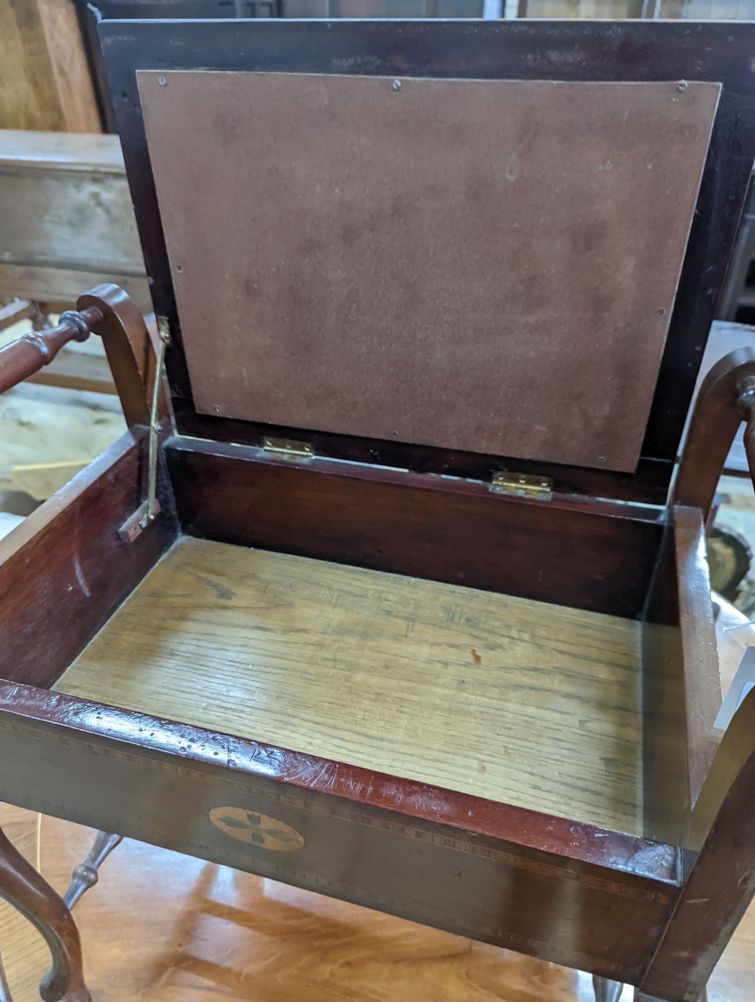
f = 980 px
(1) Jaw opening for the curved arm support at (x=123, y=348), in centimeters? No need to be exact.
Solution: 4 cm
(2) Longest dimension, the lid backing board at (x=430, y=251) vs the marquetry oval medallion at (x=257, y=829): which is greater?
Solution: the lid backing board
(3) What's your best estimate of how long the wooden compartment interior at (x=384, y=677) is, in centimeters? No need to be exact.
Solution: 45 cm
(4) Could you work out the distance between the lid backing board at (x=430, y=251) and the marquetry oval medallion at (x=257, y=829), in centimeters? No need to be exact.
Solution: 44 cm
